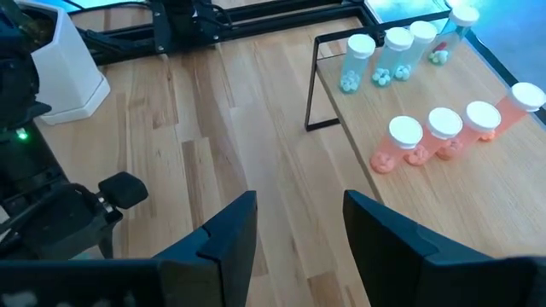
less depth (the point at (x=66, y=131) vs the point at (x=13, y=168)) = point at (x=13, y=168)
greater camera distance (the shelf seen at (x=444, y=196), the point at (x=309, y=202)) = point at (x=309, y=202)
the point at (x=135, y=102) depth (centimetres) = 49
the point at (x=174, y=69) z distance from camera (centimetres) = 52
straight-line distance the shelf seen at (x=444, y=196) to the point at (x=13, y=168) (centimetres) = 37
